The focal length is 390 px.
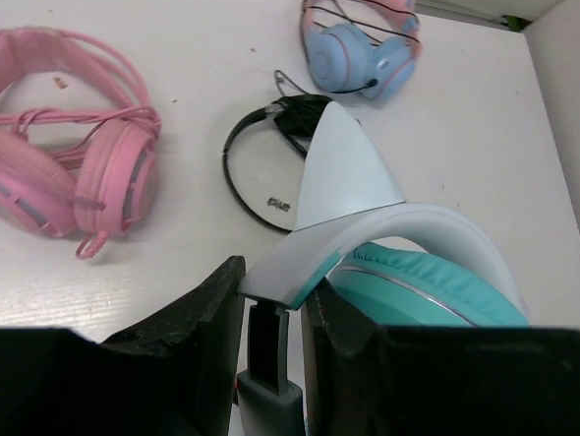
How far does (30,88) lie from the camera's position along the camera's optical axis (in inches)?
15.16

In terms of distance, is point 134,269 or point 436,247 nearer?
point 436,247

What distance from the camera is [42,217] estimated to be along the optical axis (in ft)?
0.99

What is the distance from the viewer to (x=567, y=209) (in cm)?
66.6

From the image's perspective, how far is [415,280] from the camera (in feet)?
0.44

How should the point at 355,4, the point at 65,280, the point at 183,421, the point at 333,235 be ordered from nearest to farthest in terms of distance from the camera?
the point at 183,421, the point at 333,235, the point at 65,280, the point at 355,4

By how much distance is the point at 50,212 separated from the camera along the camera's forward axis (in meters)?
0.29

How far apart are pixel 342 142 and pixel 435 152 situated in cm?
48.6

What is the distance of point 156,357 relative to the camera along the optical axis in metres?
0.06

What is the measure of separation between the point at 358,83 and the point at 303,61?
9.1 cm

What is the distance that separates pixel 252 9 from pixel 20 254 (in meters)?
0.40

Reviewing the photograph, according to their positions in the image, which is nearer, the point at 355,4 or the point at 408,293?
the point at 408,293

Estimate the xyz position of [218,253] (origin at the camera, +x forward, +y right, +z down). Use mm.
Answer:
(420, -78, 39)

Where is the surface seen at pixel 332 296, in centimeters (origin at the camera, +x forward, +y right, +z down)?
(10.5, 1.2, 2.2)

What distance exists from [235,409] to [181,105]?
335 millimetres

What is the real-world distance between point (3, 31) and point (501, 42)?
752mm

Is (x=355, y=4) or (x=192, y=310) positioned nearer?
(x=192, y=310)

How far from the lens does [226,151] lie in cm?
42.0

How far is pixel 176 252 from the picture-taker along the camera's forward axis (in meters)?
0.40

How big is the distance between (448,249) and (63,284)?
1.137 ft

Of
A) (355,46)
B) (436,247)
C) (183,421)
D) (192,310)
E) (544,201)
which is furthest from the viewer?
(544,201)

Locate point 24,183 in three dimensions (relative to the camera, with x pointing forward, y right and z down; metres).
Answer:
(0.277, -0.193, -0.025)

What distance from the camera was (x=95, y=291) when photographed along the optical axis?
36.6 cm
